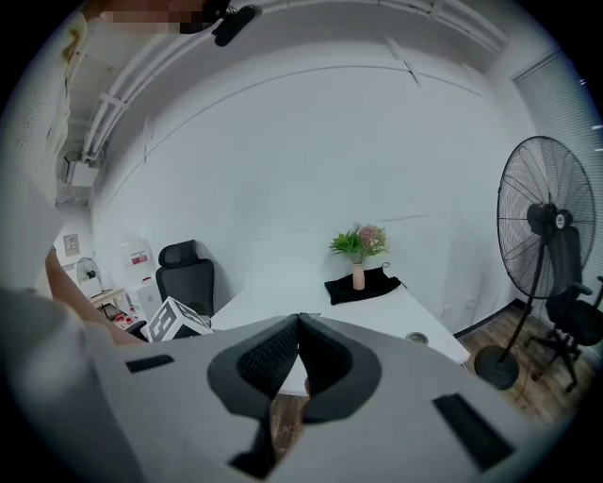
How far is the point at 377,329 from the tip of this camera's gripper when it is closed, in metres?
0.422

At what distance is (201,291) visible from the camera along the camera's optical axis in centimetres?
81.6

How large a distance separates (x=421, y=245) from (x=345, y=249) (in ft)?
1.623

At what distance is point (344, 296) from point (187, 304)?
1033mm

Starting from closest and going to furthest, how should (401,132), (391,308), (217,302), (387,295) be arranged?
1. (391,308)
2. (387,295)
3. (401,132)
4. (217,302)

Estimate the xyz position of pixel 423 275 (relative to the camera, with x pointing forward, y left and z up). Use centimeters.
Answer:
(69.3, -74.6, -19.3)

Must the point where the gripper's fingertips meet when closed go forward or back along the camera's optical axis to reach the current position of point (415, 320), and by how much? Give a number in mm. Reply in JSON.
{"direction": "forward", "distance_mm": 246}

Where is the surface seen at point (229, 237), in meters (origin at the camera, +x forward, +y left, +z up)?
(0.837, 0.444, 0.043)

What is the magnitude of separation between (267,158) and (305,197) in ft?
1.050

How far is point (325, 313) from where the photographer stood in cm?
51.4

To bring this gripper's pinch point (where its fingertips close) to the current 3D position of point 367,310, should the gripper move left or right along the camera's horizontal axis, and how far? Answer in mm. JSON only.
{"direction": "right", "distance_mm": 260}

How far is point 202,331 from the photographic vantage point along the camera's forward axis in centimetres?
15.3

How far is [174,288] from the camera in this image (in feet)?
2.697

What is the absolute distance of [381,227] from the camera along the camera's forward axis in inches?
27.40

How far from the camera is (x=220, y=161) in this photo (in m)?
0.766

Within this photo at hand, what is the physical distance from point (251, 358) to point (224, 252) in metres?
0.934

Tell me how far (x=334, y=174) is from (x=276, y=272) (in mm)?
636

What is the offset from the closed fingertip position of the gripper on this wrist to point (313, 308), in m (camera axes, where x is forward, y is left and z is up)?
(0.450, -0.061, -0.215)

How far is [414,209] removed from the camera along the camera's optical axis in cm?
64.9

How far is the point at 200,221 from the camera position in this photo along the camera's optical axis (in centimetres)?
85.5

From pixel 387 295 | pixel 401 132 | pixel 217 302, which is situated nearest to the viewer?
pixel 387 295

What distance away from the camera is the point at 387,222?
686 millimetres

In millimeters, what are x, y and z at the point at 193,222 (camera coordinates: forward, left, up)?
(866, 755, 156)

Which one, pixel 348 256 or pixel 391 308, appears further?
pixel 348 256

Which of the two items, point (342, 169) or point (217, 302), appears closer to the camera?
point (342, 169)

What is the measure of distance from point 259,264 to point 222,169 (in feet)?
2.117

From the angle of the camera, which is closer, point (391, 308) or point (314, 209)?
point (391, 308)
